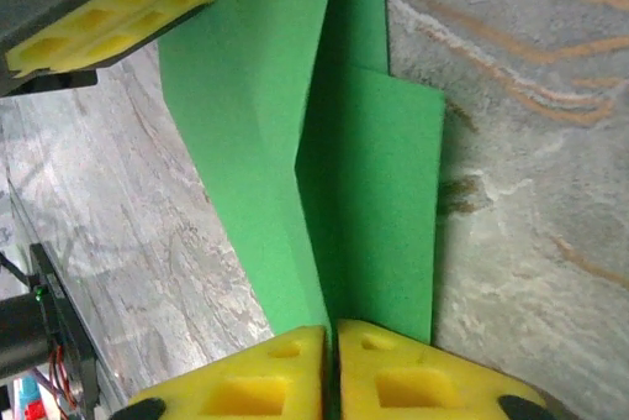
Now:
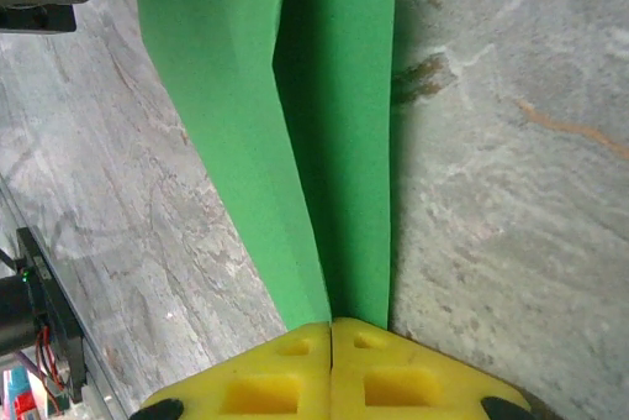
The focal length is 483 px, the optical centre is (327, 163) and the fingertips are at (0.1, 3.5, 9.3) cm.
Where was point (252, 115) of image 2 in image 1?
[278, 194]
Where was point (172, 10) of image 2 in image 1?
[196, 75]
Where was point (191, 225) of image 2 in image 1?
[212, 279]
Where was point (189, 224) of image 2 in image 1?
[210, 278]
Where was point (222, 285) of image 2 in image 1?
[244, 343]
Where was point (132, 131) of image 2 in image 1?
[152, 177]
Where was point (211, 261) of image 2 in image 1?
[233, 318]
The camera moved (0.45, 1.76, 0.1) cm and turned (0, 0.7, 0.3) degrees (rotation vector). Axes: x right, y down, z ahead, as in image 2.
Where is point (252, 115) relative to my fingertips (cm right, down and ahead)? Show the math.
In image 1: (278, 194)
Lens distortion: small
Without the rotation = (278, 194) rotated by (0, -0.7, -0.3) degrees = (272, 194)
Parallax in y = 194 - 115 = 79 px
Pixels from centre = 194 - 163 = 31 px
Depth = (focal length * move down - pixels from centre * move ahead) / parallax = (483 * 1.76 - 31 * 0.1) / 79 = (850.08 - 3.1) / 79 = 846.98 / 79 = 10.7 cm
Right of the camera = (x - centre x) * depth / focal length = (252 - 327) * 10.7 / 483 = -1.7 cm
Down from the camera = (y - centre y) * depth / focal length = (115 - 163) * 10.7 / 483 = -1.1 cm
From the fingertips = (right, down, depth) - fingertips = (-1.7, -1.1, 10.7) - (0.1, 3.5, 9.3) = (-1.8, -4.6, 1.4) cm
Between the fingers? no
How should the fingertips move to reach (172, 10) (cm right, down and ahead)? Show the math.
In image 1: (196, 75)
Lens distortion: small
Without the rotation = (196, 75) rotated by (0, -0.7, -0.3) degrees = (189, 75)
Parallax in y = 75 - 10 = 65 px
Pixels from centre = 75 - 163 = -88 px
Depth = (focal length * move down - pixels from centre * move ahead) / parallax = (483 * 1.76 - (-88) * 0.1) / 65 = (850.08 - (-8.8)) / 65 = 858.88 / 65 = 13.2 cm
Right of the camera = (x - centre x) * depth / focal length = (172 - 327) * 13.2 / 483 = -4.2 cm
Down from the camera = (y - centre y) * depth / focal length = (10 - 163) * 13.2 / 483 = -4.2 cm
From the fingertips = (right, down, depth) - fingertips = (-4.2, -4.2, 13.2) - (0.1, 3.5, 9.3) = (-4.3, -7.7, 3.9) cm
Between the fingers? no
